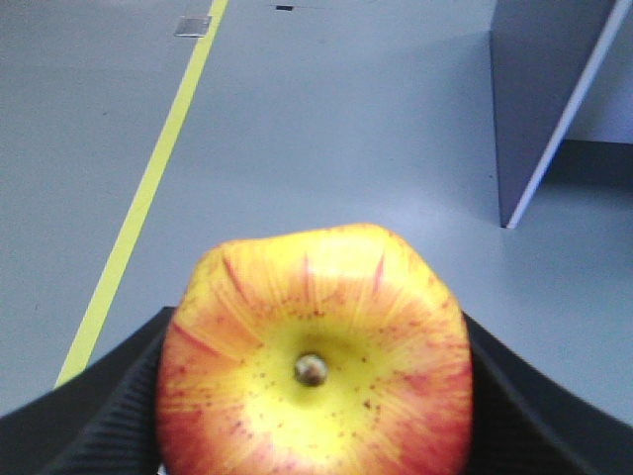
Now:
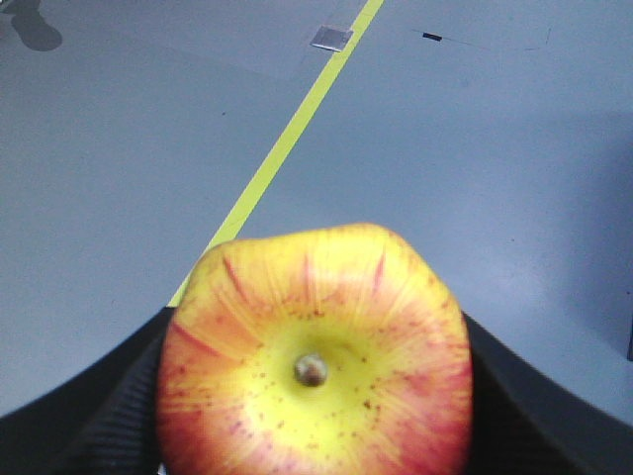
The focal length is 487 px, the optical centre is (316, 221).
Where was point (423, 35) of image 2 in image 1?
[276, 7]
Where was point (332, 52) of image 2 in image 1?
[197, 38]
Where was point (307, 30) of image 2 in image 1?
[167, 23]
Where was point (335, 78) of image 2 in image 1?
[205, 60]
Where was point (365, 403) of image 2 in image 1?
moved
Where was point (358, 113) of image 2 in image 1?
[234, 86]
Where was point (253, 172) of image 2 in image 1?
[147, 160]
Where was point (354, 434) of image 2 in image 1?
moved
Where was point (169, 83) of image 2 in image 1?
[42, 99]
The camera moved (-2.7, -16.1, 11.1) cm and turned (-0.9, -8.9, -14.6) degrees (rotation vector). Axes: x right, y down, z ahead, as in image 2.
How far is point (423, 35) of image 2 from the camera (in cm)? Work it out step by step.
Same point in image 1: (276, 7)
Lens distortion: small
Corrected for the turn = (276, 7) rotated by (0.9, 8.9, 14.6) degrees = (408, 3)
Parallax in y = 3 - 35 = -32 px
Pixels from centre = 3 - 221 = -218 px
Depth = (focal length × move down - pixels from centre × move ahead) / parallax = (487 × (-16.1) - (-218) × 11.1) / (-32) = (-7840.7 - (-2419.8)) / (-32) = -5420.9 / (-32) = 169.4 cm
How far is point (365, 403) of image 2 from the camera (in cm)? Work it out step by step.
Same point in image 1: it moved, so can't triangulate
Depth ≈ 8.8 cm
